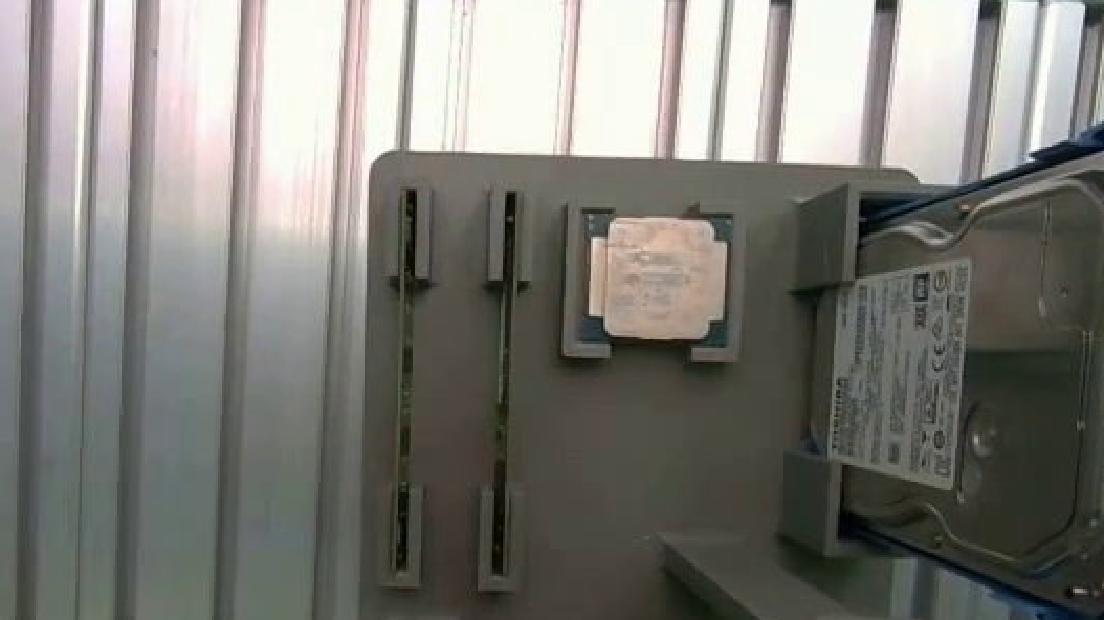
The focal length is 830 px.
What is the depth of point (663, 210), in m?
0.307
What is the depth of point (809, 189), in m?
0.309
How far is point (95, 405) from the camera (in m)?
0.320
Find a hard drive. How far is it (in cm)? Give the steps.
Position in the image: (962, 388)
Edge pixels: (964, 195), (964, 570)
Size in the image = 570 - 195 = 375 px
Physical size ~ 10.2 cm
Distance from the camera = focal length * physical size / size in the image = 830 * 10.2 / 375 = 22.6 cm
